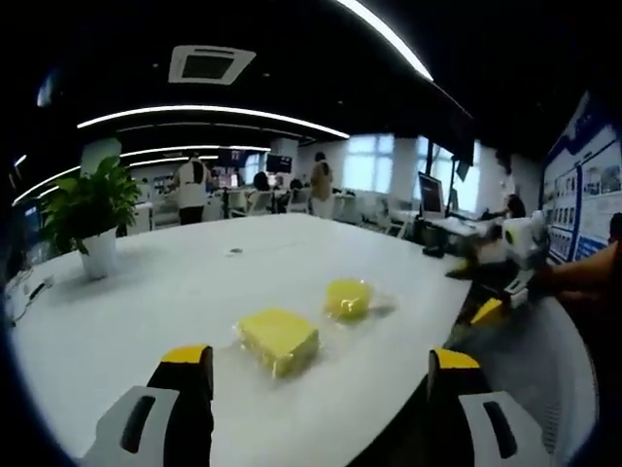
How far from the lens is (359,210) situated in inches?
194.19

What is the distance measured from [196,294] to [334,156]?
6044 mm

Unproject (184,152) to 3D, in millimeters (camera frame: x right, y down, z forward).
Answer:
(-4193, -3111, 4645)

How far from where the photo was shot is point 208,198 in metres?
2.69

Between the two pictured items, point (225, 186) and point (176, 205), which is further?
point (225, 186)

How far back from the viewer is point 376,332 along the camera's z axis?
311mm

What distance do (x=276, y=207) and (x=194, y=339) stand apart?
3.55 m

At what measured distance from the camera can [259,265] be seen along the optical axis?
52.6cm

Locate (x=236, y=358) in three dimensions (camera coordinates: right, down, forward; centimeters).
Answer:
(-11.3, 13.7, 23.1)

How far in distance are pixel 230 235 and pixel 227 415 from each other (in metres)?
0.72

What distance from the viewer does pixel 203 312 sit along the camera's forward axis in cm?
30.8

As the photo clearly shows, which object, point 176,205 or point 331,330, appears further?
point 176,205

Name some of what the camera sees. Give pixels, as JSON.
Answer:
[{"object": "green potted plant", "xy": [89, 213]}]

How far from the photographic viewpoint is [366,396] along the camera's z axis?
0.635 ft

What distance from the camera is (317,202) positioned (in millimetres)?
3809

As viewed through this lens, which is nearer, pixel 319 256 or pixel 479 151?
pixel 319 256

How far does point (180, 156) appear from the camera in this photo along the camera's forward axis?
4.63m

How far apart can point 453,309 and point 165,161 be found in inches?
278.16
